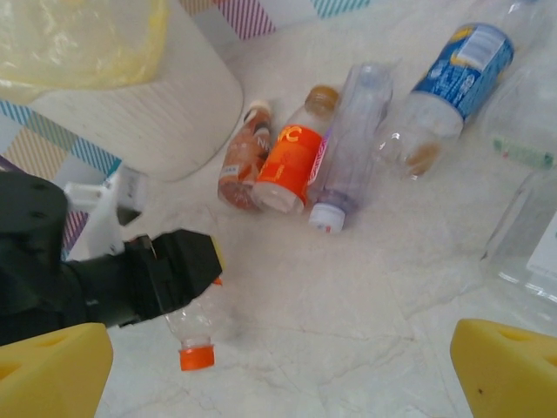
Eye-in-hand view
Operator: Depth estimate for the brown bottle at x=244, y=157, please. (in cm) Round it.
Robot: Around 39 centimeters.
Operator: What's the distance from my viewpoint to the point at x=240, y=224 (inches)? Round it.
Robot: Around 17 inches.
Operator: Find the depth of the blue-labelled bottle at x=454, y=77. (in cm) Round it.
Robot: Around 28 centimeters.
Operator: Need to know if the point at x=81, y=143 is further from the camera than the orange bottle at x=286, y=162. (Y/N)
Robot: Y.
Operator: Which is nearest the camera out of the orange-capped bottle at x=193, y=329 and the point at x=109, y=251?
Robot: The point at x=109, y=251.
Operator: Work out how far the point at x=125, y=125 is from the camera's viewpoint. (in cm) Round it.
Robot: Around 43 centimeters.
